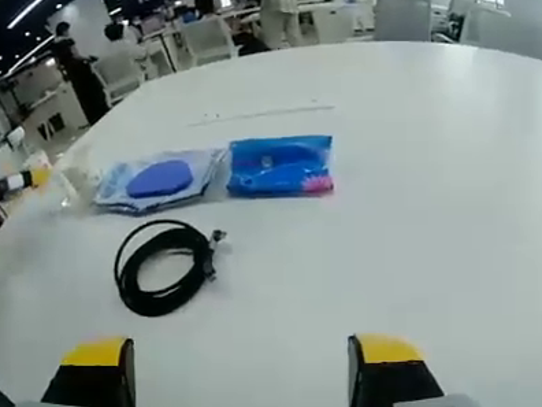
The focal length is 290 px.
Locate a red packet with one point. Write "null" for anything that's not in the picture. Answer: null
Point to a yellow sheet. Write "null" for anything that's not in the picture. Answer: null
